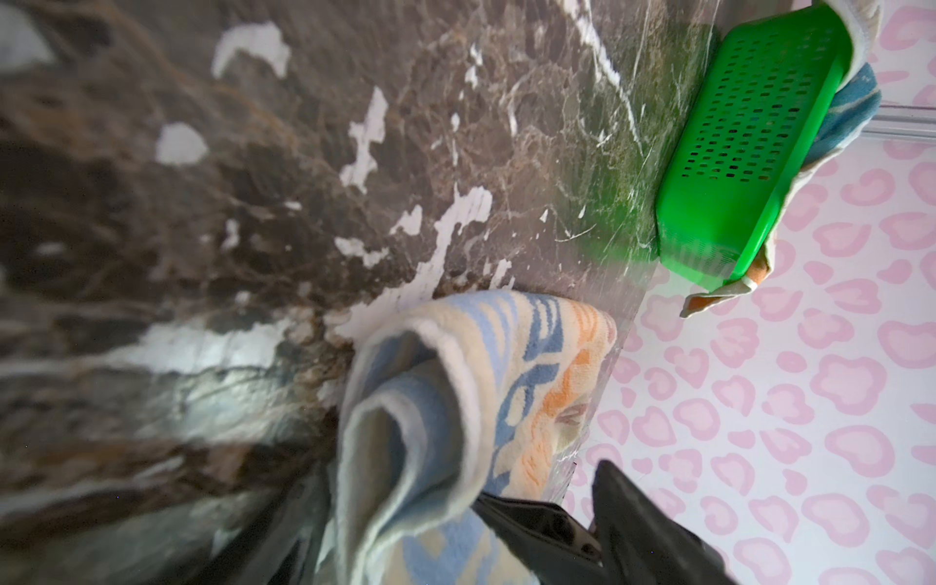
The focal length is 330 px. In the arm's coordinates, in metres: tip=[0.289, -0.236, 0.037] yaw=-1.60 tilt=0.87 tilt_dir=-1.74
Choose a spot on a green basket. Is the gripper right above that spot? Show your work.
Green basket: pixel (778, 69)
Where the gripper would land: (380, 418)
Gap right in the image: about 0.419 m
Gap up in the image: about 0.091 m
Image right, in the arm's axes = (cos(yaw), sin(yaw)) = (cos(-1.60), sin(-1.60)) = (-0.029, -1.000)
Image up, in the arm's axes = (-sin(yaw), cos(yaw)) = (1.000, -0.029)
Move = gap right * image right + gap up * image up = 0.419 * (-0.029, -1.000) + 0.091 * (1.000, -0.029) = (0.079, -0.422) m
Goal = tip + move = (0.289, -0.236) + (0.079, -0.422) = (0.368, -0.658) m
Distance to move = sqrt(0.079^2 + (-0.422)^2) = 0.429 m
Lined up (within 0.02 m)? 0.429 >= 0.02, so no
